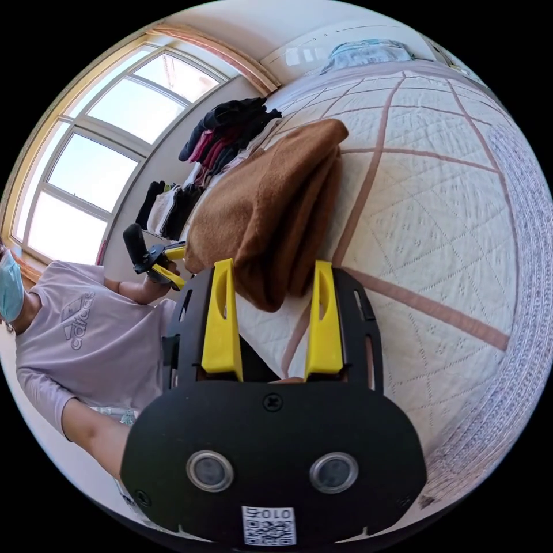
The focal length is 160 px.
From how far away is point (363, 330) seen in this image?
72mm

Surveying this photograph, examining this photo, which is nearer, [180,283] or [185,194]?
[180,283]

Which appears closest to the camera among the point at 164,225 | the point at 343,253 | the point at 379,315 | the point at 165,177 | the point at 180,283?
the point at 379,315

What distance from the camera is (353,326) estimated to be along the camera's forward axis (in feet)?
0.242

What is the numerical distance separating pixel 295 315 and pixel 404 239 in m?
0.114

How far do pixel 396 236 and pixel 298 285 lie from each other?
93 mm

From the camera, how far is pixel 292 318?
147 mm

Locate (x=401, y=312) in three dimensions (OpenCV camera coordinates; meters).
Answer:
(0.085, 0.021, 0.090)

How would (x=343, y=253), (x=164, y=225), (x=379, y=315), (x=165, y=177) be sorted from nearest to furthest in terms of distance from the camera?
(x=379, y=315) < (x=343, y=253) < (x=164, y=225) < (x=165, y=177)

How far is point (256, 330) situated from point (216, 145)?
21.07 inches

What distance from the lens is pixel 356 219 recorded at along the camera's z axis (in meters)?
0.133

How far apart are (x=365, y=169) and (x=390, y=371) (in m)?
0.199

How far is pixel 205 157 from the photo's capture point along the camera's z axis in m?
0.446

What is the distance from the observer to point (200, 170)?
58.8 centimetres

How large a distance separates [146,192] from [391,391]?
5.199 ft

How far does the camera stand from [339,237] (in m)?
0.139

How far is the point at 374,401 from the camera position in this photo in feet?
0.138

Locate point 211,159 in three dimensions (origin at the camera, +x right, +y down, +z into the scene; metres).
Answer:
(-0.232, -0.439, 0.448)

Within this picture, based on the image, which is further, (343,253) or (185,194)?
(185,194)

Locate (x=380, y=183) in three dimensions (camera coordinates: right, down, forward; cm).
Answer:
(10.5, -10.0, 12.4)

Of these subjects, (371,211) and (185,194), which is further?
(185,194)

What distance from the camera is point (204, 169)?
0.584 m

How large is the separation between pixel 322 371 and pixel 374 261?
0.311 ft
